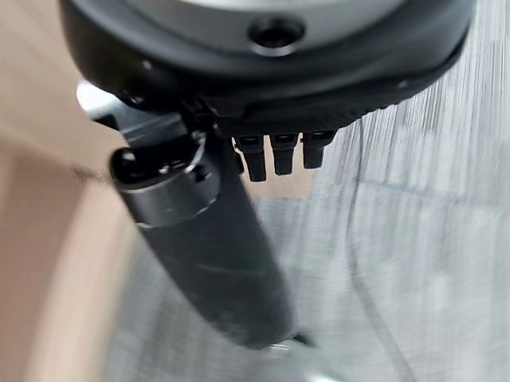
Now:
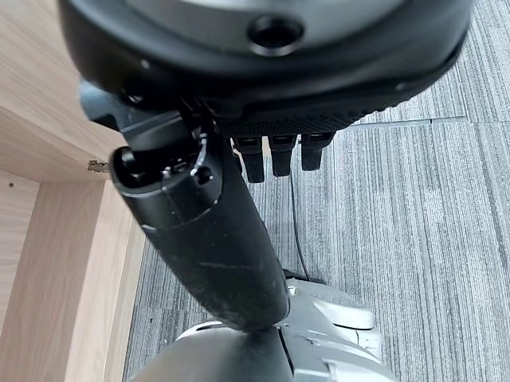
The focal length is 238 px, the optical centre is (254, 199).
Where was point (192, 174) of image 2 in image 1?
moved
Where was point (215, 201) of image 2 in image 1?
on the gripper
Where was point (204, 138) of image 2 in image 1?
on the gripper
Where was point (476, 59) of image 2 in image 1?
out of view
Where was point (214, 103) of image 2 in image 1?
on the gripper
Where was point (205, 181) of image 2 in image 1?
on the gripper
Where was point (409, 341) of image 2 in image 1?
out of view
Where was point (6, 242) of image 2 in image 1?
out of view
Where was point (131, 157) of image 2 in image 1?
on the gripper
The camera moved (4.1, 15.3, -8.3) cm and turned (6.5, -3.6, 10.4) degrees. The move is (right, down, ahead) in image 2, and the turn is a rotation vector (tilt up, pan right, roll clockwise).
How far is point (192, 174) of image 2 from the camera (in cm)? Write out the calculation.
Match in image 1: it moved, so can't triangulate
Depth ≈ 6.2 cm
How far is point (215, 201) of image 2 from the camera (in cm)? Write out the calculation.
Match in image 1: it moves with the camera, so can't triangulate
Depth ≈ 7.0 cm
